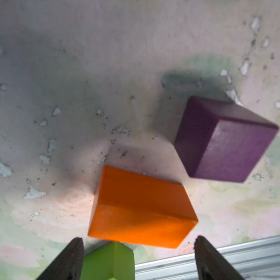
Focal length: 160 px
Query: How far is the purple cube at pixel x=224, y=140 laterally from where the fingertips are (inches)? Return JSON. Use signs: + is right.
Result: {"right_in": 1.3}
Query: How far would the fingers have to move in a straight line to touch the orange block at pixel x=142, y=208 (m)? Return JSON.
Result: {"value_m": 0.023}
